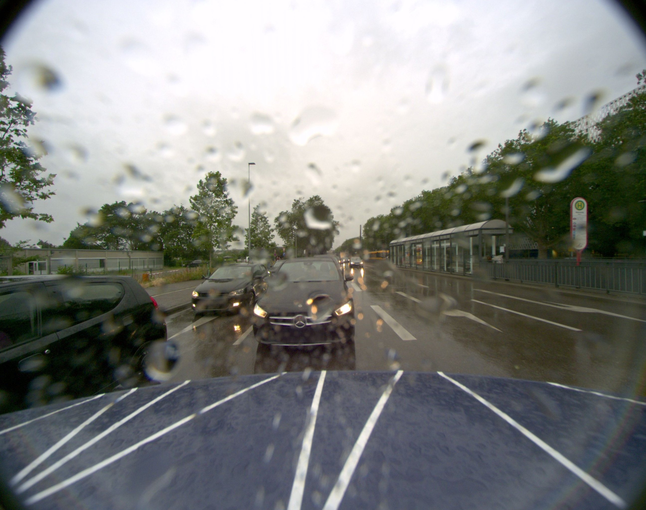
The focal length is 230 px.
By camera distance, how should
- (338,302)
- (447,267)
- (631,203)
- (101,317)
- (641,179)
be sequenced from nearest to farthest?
(101,317)
(338,302)
(447,267)
(641,179)
(631,203)

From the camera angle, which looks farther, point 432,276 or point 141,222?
point 141,222

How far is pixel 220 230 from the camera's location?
722 inches

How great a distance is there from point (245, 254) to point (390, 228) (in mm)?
47137

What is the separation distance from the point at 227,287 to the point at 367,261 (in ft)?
124

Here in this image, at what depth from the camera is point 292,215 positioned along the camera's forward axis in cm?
5832

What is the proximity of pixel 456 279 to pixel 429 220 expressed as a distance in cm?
4298

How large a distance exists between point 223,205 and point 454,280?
18.3 m

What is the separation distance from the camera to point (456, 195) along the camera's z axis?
3574 centimetres

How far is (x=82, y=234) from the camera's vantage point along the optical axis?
181 feet

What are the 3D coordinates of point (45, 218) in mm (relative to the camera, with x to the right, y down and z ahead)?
(-9803, -1367, 7966)

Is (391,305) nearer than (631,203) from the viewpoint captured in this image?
Yes

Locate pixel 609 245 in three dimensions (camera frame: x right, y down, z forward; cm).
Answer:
(4803, -203, 3820)

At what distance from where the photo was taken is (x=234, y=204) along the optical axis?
19899 mm

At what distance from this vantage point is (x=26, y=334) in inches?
70.1

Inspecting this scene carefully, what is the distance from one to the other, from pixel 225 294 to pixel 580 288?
11084 millimetres

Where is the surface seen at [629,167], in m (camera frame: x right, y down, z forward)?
(25.21, -7.47, 18.75)

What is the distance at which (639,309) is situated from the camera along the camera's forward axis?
554cm

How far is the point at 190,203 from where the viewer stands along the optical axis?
1819 centimetres

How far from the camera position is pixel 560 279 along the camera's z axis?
8.08 m

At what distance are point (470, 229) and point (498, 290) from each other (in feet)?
15.7

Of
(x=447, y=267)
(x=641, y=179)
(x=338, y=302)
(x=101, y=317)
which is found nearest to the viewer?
(x=101, y=317)

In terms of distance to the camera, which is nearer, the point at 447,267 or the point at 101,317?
the point at 101,317
